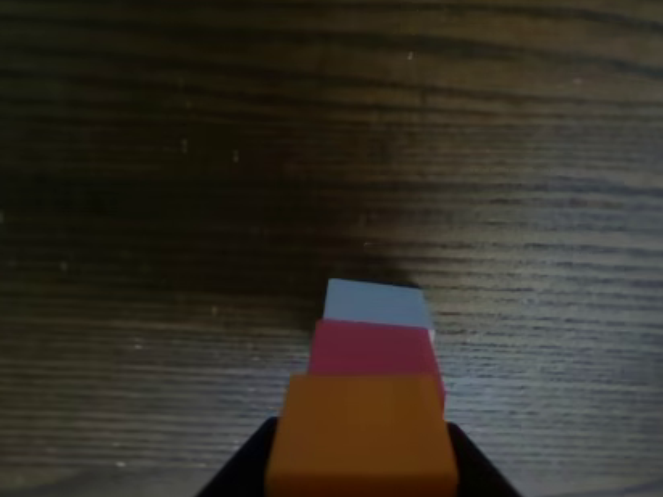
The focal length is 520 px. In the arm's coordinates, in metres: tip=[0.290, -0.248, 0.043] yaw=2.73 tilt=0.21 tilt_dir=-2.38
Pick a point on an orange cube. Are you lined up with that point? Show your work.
Orange cube: at (359, 464)
Where the gripper would land: (356, 453)
Offset right in the image ≈ 0.000 m
Offset up in the image ≈ 0.012 m, ignoring height (the point only appears below the landing spot because of the viewpoint)
Image right, in the arm's axes = (cos(yaw), sin(yaw)) = (cos(2.73), sin(2.73)) = (-0.916, 0.400)
Image up, in the arm's axes = (-sin(yaw), cos(yaw)) = (-0.400, -0.916)
Move = offset right × image right + offset up × image up = 0.000 × (-0.916, 0.400) + 0.012 × (-0.400, -0.916) = (-0.005, -0.011) m
Goal = tip + move = (0.290, -0.248) + (-0.005, -0.011) = (0.285, -0.259) m
Distance to move = √((-0.005)² + (-0.011)²) = 0.012 m
Lined up (within 0.02 m)? 0.012 < 0.02, so yes
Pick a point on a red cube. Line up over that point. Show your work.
Red cube: at (375, 351)
Where the gripper would land: (356, 453)
Offset right in the image ≈ 0.004 m
Offset up in the image ≈ 0.013 m
Image right, in the arm's axes = (cos(yaw), sin(yaw)) = (cos(2.73), sin(2.73)) = (-0.916, 0.400)
Image up, in the arm's axes = (-sin(yaw), cos(yaw)) = (-0.400, -0.916)
Move = offset right × image right + offset up × image up = 0.004 × (-0.916, 0.400) + 0.013 × (-0.400, -0.916) = (-0.009, -0.010) m
Goal = tip + move = (0.290, -0.248) + (-0.009, -0.010) = (0.281, -0.258) m
Distance to move = √((-0.009)² + (-0.010)²) = 0.013 m
Lined up already (within 0.02 m)? 0.013 < 0.02, so yes
